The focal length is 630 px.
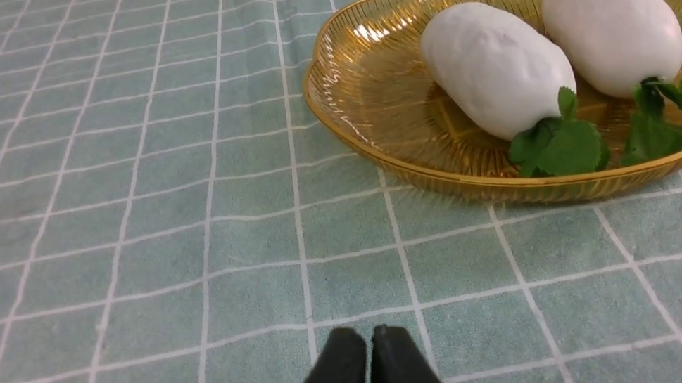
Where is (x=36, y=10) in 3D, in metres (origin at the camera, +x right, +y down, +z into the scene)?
(-0.286, -0.171, 0.615)

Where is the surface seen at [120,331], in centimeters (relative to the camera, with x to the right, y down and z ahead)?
(-10.1, 6.4, 29.1)

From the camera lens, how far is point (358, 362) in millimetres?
99

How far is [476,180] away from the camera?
277 millimetres

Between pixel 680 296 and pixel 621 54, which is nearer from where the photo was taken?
pixel 680 296

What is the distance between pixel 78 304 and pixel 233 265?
7.6 centimetres

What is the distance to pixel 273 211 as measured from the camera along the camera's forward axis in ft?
1.112

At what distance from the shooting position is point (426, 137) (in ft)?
1.207

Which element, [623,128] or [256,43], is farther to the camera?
[256,43]

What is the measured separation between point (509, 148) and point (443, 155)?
1.62 inches

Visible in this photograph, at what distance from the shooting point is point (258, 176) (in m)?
0.366

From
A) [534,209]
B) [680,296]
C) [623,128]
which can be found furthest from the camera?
[623,128]

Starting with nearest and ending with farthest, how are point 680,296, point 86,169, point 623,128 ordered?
point 680,296 → point 623,128 → point 86,169

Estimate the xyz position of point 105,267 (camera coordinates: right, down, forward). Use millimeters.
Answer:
(-120, 39, 326)

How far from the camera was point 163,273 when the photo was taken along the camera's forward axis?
12.41 inches

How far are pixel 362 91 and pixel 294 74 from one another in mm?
67

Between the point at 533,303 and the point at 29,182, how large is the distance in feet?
1.001

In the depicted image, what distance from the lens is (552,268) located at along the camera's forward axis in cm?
28.0

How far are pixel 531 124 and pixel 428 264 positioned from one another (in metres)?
0.091

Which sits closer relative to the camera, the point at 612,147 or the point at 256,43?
the point at 612,147

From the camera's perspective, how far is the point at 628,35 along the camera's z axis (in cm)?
33.6

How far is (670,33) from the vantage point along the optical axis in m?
0.332

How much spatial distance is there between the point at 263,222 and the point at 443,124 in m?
0.124
